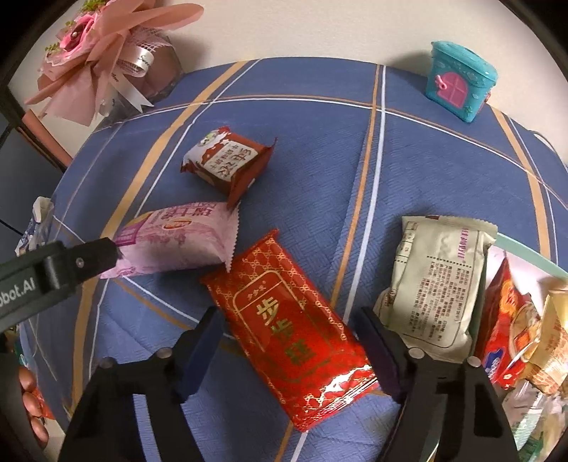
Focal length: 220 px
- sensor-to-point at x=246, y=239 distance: 14.6 cm
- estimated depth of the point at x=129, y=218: 17.6 cm
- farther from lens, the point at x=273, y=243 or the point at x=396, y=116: The point at x=396, y=116
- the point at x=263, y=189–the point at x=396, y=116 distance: 15.4 cm
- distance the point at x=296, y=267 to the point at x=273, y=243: 2.0 cm
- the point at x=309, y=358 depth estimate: 10.6 cm
